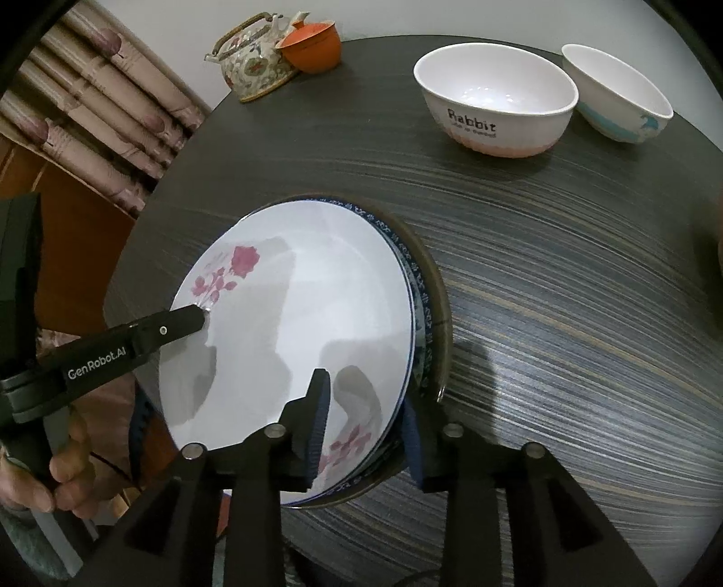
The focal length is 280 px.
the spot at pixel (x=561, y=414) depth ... 11 cm.
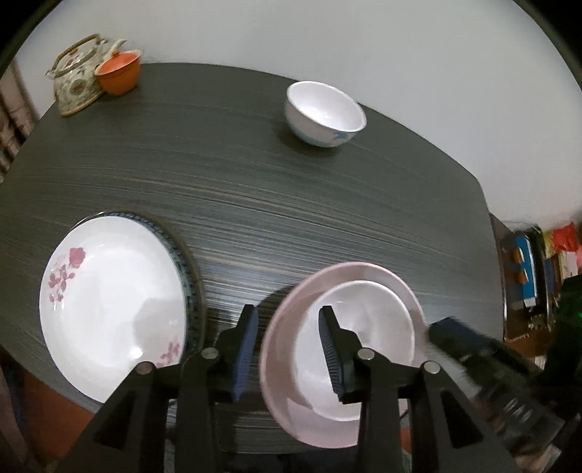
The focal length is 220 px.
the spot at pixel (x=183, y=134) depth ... 22 cm.
